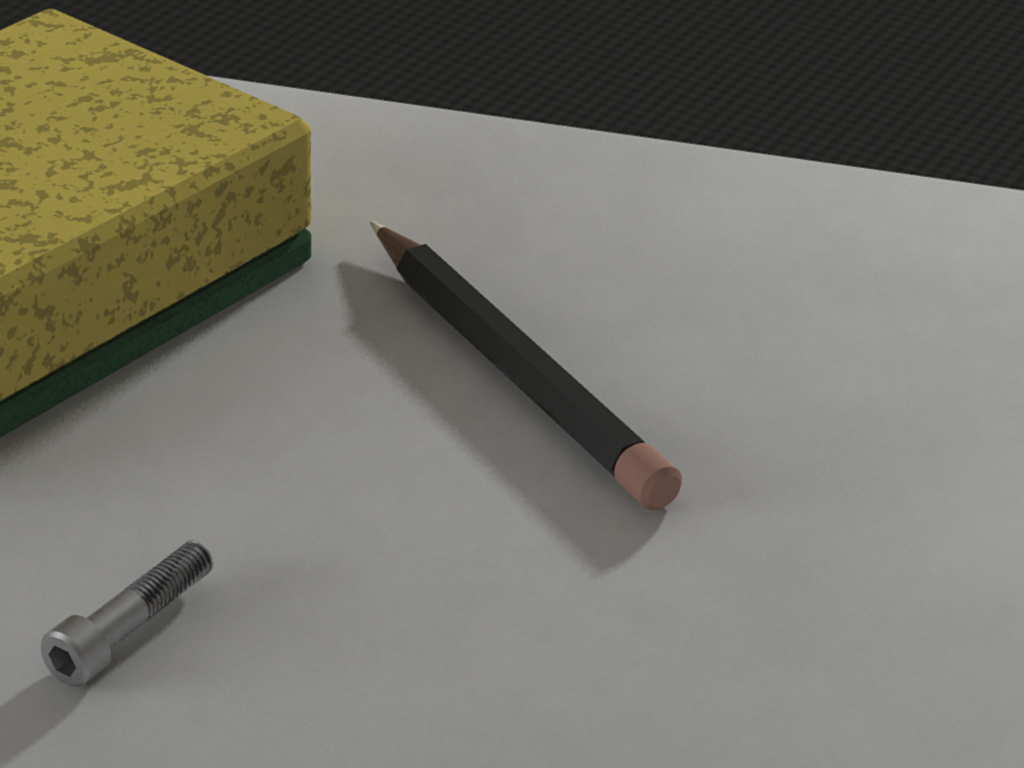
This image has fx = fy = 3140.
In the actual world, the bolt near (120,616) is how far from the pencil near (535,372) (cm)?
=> 9.2 cm
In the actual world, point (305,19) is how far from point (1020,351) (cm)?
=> 212.1 cm
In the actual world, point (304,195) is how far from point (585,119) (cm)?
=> 195.5 cm
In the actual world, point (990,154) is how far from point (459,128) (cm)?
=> 190.8 cm
